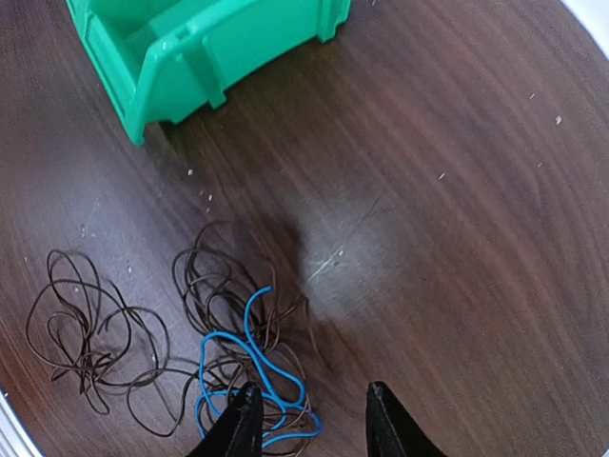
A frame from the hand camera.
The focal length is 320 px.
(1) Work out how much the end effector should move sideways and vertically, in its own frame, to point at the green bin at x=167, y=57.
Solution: 0.066 m left and 0.108 m up.
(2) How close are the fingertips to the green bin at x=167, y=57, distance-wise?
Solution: 0.150 m.
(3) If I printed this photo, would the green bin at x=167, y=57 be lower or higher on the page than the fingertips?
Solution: Higher.
